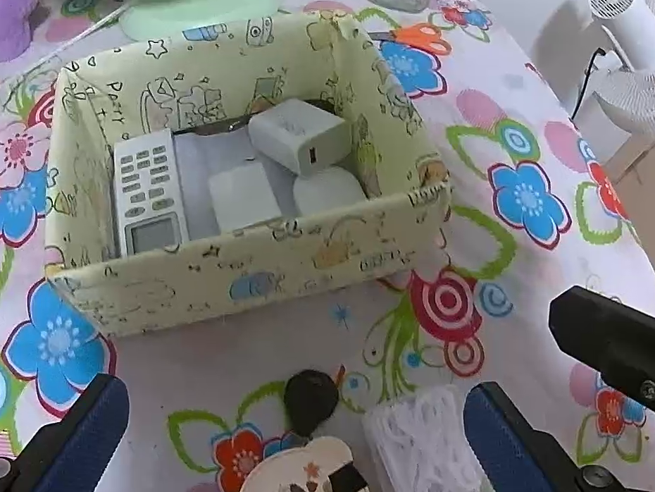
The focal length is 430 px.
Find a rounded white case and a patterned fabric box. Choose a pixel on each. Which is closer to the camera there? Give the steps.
Rounded white case: at (328, 193), depth ≈ 27.8 cm
Patterned fabric box: at (261, 263), depth ≈ 20.1 cm
Depths: 20.1 < 27.8
Answer: patterned fabric box
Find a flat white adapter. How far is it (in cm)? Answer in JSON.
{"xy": [244, 200], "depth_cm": 26.4}
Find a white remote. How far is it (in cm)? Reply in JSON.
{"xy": [148, 193], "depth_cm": 26.7}
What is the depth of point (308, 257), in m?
0.21
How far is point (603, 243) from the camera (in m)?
0.31
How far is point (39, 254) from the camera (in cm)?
27.5
